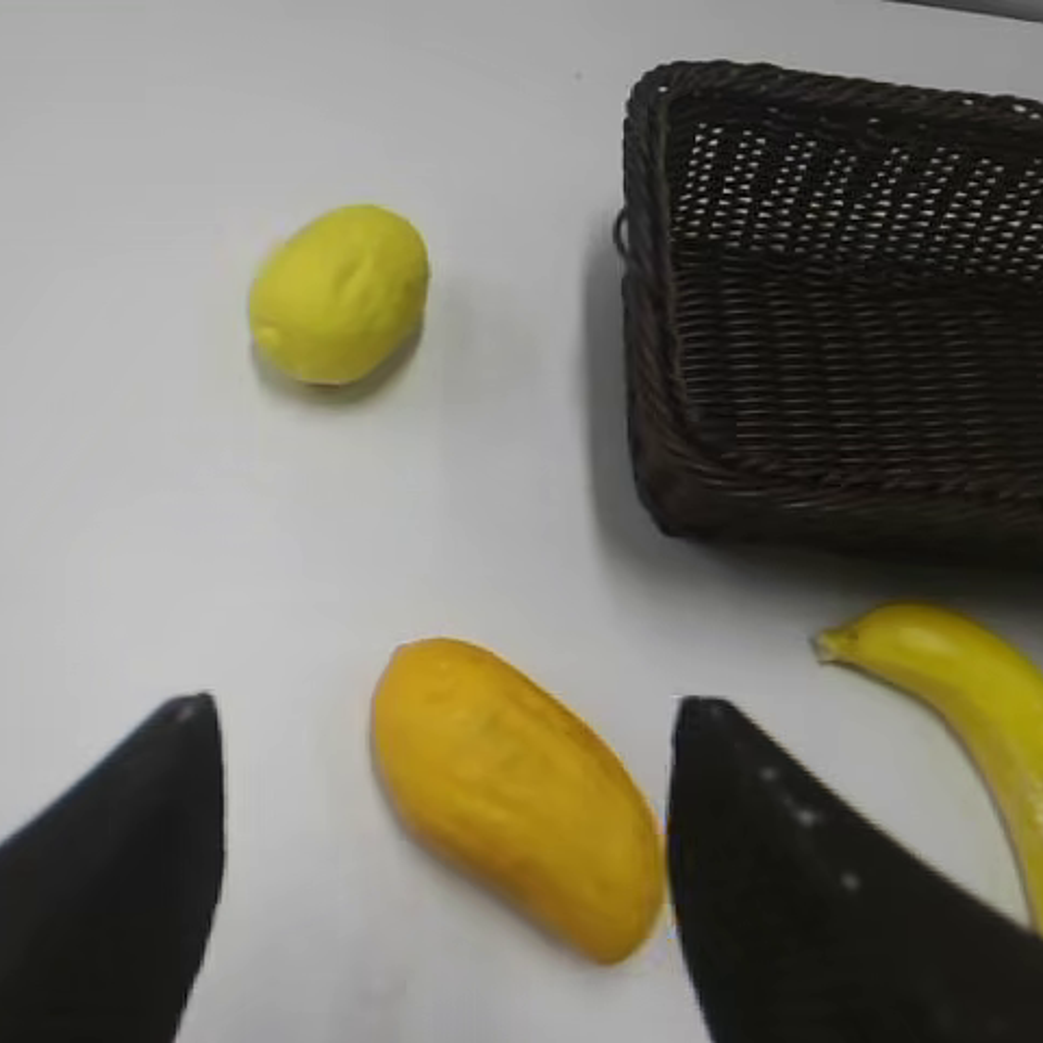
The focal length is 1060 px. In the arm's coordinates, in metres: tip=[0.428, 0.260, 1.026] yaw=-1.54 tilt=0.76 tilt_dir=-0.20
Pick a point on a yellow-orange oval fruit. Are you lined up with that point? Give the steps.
Yellow-orange oval fruit: pixel (516, 798)
Where the gripper would land if lowered vertically: (271, 870)
Error right in the picture ≈ 0.072 m
Error up in the picture ≈ 0.020 m
Picture right, in the arm's axes = (cos(yaw), sin(yaw)) = (cos(-1.54), sin(-1.54)) = (0.031, -1.000)
Picture up, in the arm's axes = (-sin(yaw), cos(yaw)) = (1.000, 0.031)
Move = error right × picture right + error up × picture up = 0.072 × (0.031, -1.000) + 0.020 × (1.000, 0.031) = (0.022, -0.071) m
Goal = tip + move = (0.428, 0.260) + (0.022, -0.071) = (0.450, 0.189) m
Length of the move = √(0.022² + (-0.071)²) = 0.074 m
Lined up (within 0.02 m)? 0.074 ≥ 0.02, so no
